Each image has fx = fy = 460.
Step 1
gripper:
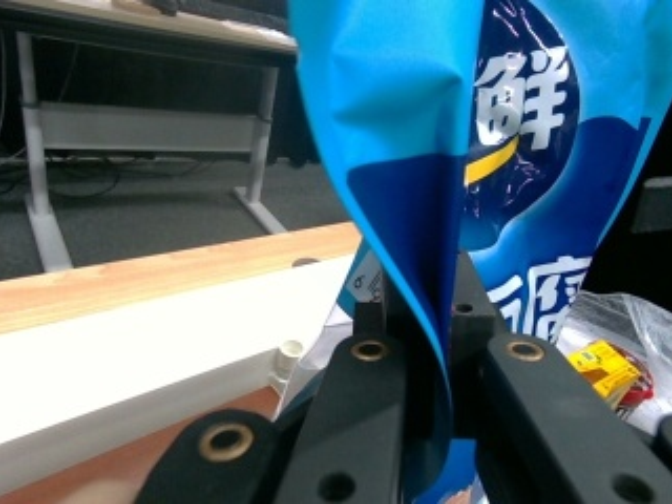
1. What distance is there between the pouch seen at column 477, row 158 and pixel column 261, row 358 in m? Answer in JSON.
{"result_m": 0.239}
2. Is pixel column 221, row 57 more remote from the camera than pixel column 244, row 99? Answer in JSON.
{"result": false}
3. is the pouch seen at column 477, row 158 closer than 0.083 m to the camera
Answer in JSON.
{"result": false}
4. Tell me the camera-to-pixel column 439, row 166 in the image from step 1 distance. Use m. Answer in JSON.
{"result_m": 0.065}
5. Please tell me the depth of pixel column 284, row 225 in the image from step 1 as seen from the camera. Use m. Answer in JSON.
{"result_m": 1.954}
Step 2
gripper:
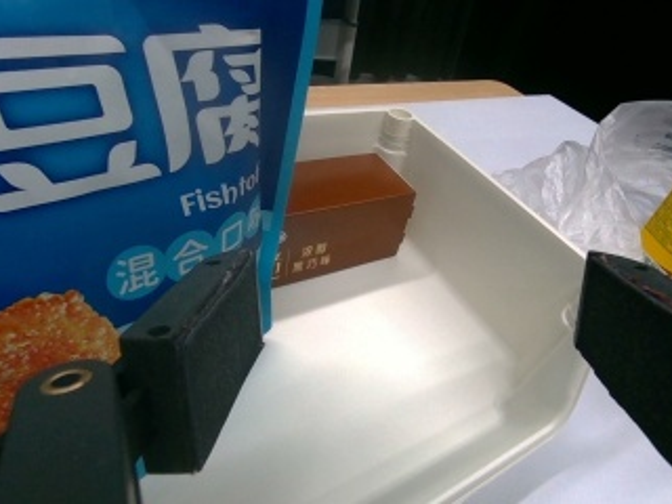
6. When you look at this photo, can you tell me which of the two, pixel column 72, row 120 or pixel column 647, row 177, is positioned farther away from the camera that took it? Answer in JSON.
{"result": "pixel column 647, row 177"}
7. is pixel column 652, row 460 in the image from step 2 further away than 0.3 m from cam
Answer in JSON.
{"result": false}
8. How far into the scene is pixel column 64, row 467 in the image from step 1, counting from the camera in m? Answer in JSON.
{"result_m": 0.251}
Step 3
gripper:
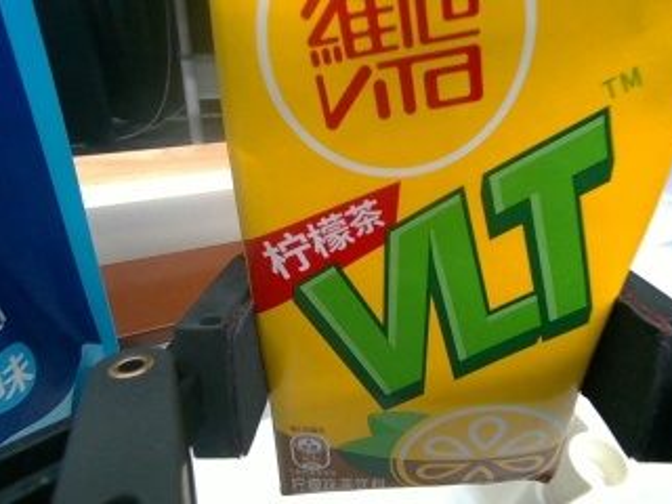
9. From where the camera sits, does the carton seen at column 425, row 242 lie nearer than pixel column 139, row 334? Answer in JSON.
{"result": true}
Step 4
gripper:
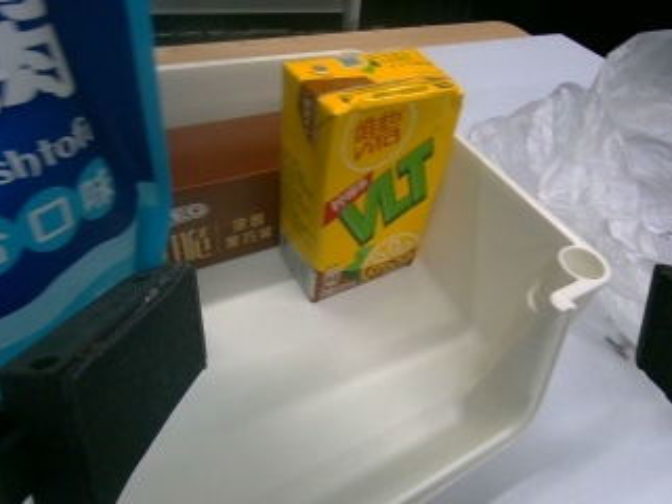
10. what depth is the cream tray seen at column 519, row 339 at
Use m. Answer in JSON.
{"result_m": 0.162}
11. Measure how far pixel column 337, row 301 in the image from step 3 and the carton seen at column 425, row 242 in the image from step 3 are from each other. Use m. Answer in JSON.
{"result_m": 0.017}
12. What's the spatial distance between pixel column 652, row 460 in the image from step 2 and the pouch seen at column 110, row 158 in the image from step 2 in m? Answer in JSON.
{"result_m": 0.276}
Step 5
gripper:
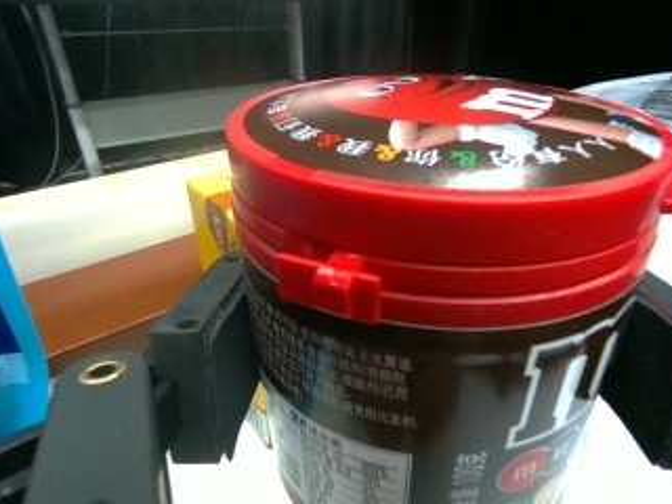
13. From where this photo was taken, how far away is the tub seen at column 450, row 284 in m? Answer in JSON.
{"result_m": 0.044}
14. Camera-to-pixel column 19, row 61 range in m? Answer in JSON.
{"result_m": 1.604}
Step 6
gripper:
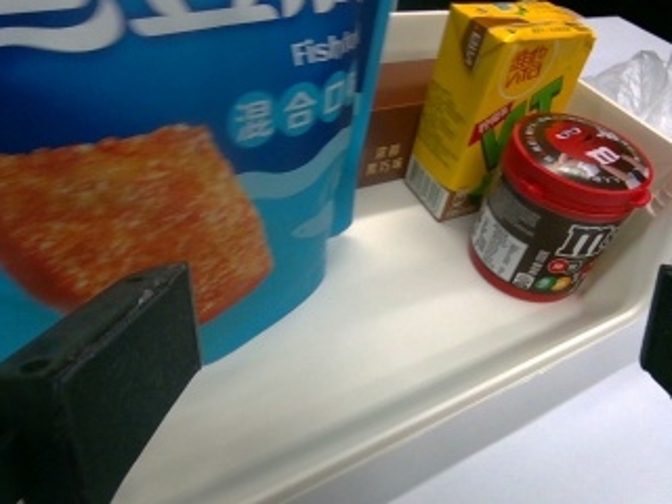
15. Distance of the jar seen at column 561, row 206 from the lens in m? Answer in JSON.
{"result_m": 0.186}
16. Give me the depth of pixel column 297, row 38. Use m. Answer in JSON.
{"result_m": 0.136}
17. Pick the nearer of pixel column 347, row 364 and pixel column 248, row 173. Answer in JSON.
{"result": "pixel column 248, row 173"}
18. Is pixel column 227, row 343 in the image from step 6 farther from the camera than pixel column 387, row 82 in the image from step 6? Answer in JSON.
{"result": false}
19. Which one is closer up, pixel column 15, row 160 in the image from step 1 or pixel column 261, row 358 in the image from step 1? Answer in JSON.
{"result": "pixel column 261, row 358 in the image from step 1"}
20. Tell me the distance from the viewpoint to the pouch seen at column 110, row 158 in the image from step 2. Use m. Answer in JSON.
{"result_m": 0.120}
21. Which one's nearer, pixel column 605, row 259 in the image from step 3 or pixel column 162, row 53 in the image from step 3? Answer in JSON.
{"result": "pixel column 605, row 259 in the image from step 3"}
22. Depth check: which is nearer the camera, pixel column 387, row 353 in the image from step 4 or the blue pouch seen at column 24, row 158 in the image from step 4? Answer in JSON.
{"result": "blue pouch seen at column 24, row 158 in the image from step 4"}
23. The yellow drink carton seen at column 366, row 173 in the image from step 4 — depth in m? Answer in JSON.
{"result_m": 0.187}
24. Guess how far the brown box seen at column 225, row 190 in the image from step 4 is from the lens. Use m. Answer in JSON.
{"result_m": 0.213}
